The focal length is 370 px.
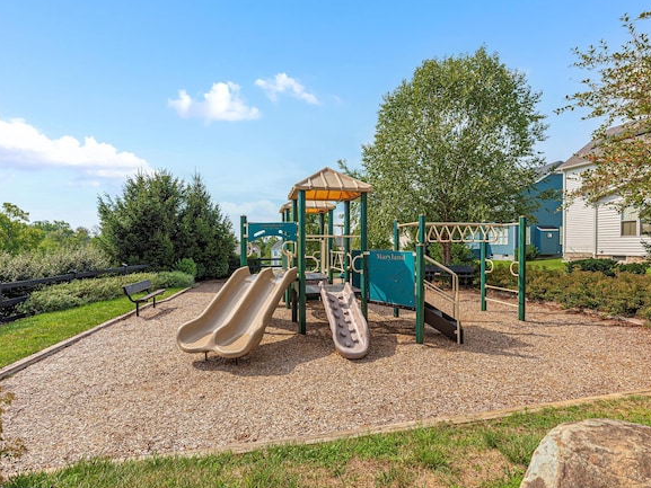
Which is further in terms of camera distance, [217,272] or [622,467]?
[217,272]

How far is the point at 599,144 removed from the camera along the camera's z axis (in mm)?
8915

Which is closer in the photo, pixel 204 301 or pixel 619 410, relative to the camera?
pixel 619 410

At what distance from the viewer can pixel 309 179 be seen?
24.2 feet

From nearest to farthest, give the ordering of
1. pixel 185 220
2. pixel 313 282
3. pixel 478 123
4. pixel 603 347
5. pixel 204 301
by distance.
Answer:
pixel 603 347, pixel 313 282, pixel 204 301, pixel 478 123, pixel 185 220

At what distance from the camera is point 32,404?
429cm

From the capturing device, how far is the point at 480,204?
43.0 ft

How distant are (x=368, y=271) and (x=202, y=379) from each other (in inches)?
148

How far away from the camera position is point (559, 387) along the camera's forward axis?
476cm

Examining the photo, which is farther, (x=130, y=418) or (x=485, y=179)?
(x=485, y=179)

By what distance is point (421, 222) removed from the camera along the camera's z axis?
6778mm

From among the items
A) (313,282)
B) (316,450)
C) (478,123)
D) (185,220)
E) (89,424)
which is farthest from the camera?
(185,220)

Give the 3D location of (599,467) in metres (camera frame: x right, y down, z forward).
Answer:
(1.54, 1.26, 2.06)

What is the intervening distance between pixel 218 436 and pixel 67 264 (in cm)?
1261

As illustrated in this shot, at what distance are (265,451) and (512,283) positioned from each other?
35.2ft

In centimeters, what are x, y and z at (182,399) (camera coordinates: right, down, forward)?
(-174, 189, 439)

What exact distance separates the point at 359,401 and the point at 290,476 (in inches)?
65.0

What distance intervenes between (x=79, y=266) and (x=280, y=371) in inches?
468

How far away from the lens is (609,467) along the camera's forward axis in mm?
2055

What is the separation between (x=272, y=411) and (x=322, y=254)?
5.21m

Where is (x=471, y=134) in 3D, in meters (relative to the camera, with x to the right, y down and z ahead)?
(5.42, -4.07, 13.71)

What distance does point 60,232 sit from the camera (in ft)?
194

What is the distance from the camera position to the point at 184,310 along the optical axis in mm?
10114
